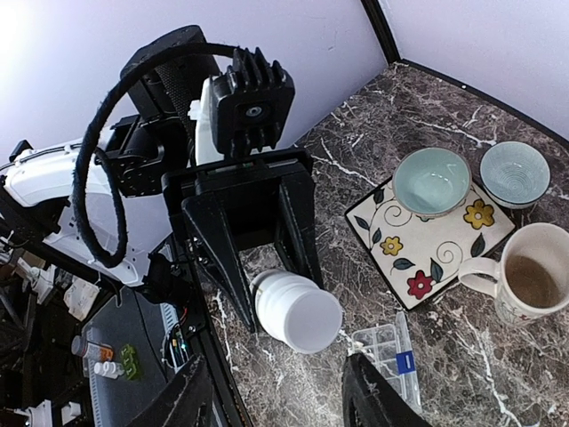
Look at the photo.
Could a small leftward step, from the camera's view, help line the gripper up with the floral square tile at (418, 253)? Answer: no
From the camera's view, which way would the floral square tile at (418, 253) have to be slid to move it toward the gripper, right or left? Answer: left
